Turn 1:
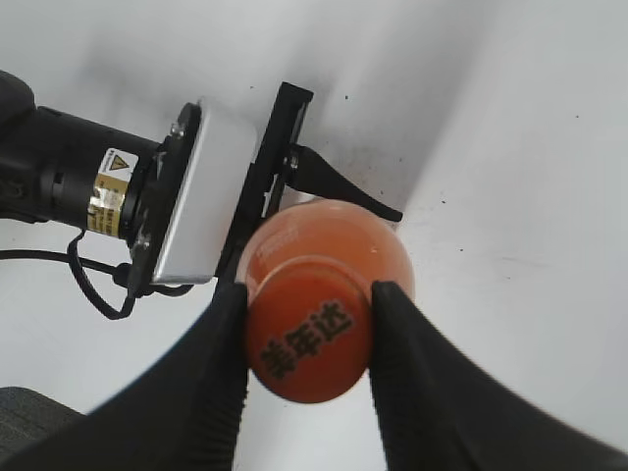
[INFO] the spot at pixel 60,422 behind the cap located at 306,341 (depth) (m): 0.265
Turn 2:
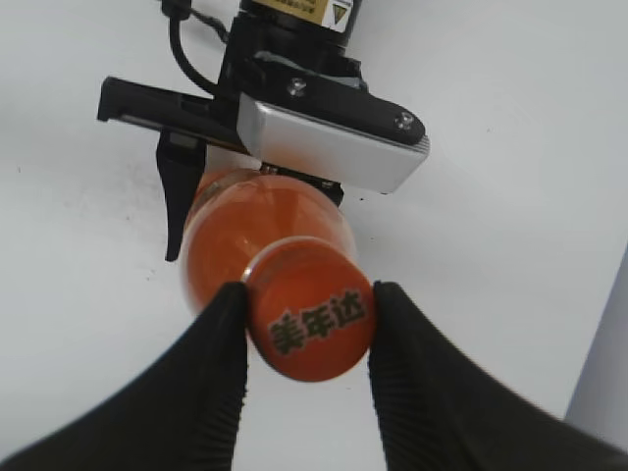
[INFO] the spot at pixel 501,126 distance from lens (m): 0.381
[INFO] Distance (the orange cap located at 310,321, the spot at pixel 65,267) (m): 0.259
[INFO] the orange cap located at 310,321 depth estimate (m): 0.104
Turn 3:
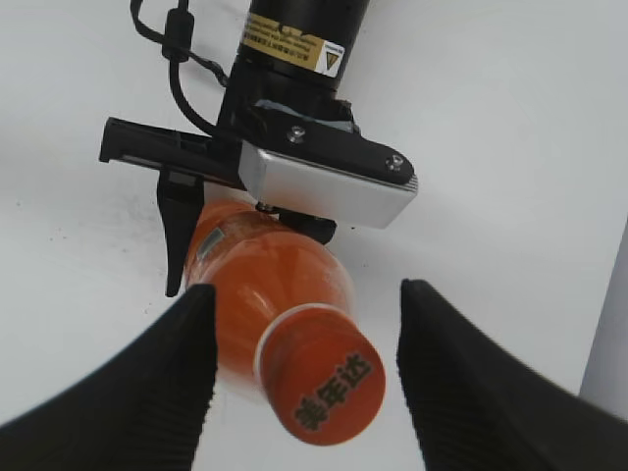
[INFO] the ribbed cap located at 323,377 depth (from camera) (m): 0.111
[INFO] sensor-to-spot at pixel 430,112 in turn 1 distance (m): 0.320
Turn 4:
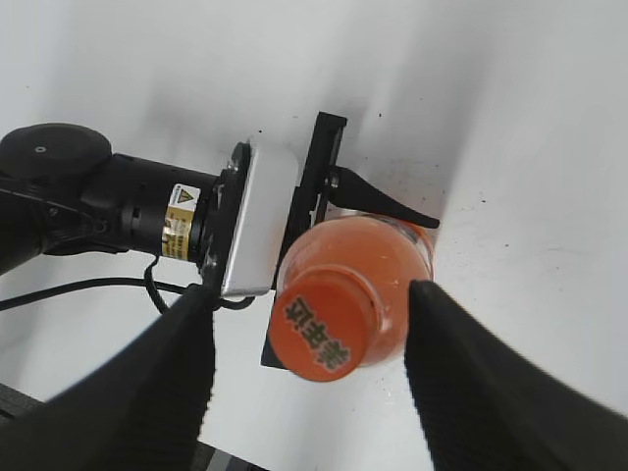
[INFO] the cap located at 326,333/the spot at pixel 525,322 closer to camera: cap located at 326,333
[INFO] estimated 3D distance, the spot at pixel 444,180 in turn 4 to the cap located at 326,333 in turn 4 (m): 0.242
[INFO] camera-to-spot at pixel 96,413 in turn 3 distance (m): 0.069
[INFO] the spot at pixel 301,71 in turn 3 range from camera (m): 0.226
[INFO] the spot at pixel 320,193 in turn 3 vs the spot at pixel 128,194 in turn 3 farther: spot at pixel 128,194 in turn 3
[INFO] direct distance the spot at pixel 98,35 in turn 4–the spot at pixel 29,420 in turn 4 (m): 0.422
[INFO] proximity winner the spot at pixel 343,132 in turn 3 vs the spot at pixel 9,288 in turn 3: spot at pixel 343,132 in turn 3
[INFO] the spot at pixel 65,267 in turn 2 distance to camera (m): 0.309
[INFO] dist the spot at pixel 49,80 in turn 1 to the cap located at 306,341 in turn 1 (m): 0.353
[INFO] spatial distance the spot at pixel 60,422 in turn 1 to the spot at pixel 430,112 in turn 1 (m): 0.357
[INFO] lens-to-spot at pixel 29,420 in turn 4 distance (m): 0.068
